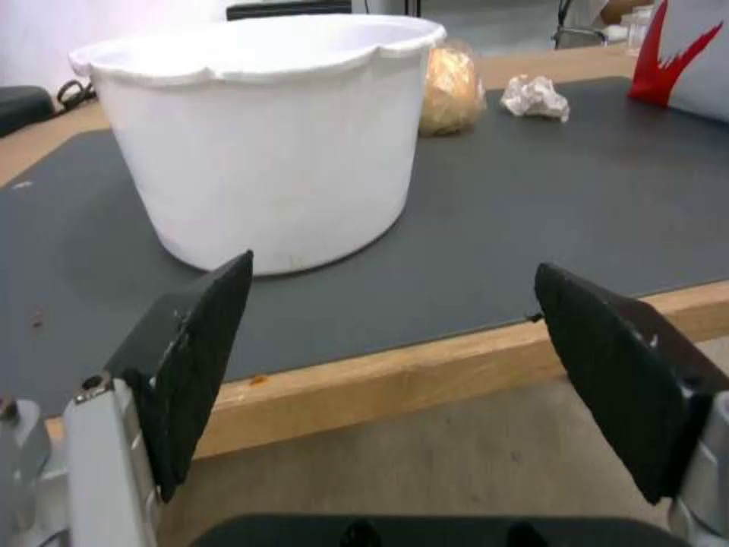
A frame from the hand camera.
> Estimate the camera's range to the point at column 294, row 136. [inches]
around 6.9 in
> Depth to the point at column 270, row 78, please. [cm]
around 15.5 cm
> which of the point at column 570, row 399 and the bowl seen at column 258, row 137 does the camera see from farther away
the point at column 570, row 399
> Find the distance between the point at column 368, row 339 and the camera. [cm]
around 17.9 cm
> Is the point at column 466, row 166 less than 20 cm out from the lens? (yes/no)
no
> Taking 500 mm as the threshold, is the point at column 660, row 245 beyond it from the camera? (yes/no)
no
